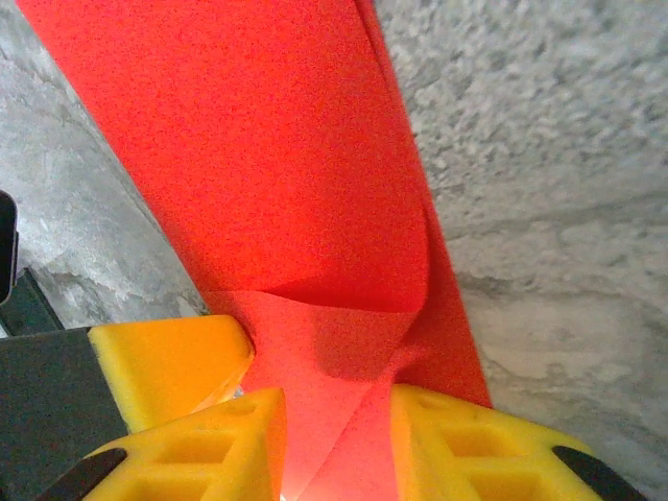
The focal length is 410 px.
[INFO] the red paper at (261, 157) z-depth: 3.4 inches
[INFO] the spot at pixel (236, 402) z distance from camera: 3.2 inches
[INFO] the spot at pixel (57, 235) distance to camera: 10.0 inches
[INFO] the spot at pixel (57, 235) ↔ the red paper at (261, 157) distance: 9.0 inches
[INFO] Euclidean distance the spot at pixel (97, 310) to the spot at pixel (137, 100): 8.4 inches
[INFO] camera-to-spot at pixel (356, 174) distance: 2.9 inches
